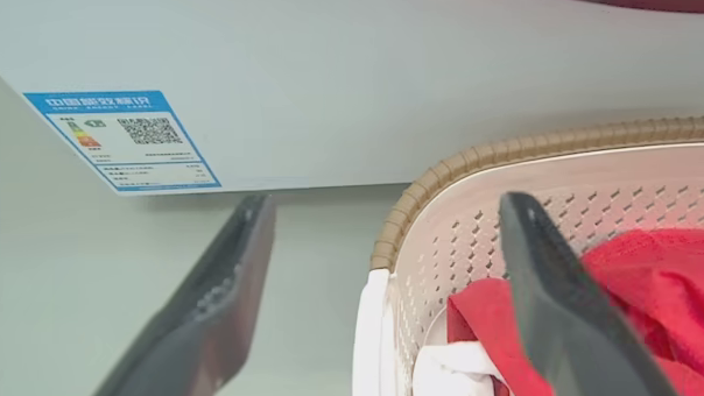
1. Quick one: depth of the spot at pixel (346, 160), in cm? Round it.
Approx. 35 cm
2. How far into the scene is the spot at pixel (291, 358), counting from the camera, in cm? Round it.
Approx. 36 cm
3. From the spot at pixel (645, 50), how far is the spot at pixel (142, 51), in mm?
Approx. 235 mm
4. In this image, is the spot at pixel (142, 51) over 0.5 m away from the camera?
No
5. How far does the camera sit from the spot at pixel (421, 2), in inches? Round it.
Approx. 9 in
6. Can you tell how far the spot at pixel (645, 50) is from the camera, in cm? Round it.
Approx. 26 cm
